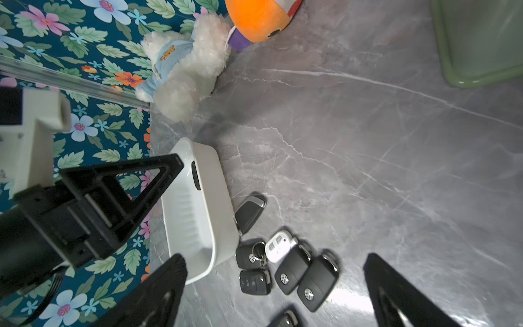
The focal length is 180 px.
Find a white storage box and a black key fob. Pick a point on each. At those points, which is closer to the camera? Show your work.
White storage box: pixel (198, 214), depth ≈ 42.5 cm
Black key fob: pixel (316, 284), depth ≈ 22.7 cm
Depths: 22.7 < 42.5
Answer: black key fob
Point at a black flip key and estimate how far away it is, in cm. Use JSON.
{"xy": [255, 279], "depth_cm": 29.0}
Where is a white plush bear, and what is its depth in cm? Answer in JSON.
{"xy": [188, 58], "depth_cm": 36.1}
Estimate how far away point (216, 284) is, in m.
0.373
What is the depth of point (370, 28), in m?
0.224
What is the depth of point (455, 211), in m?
0.167
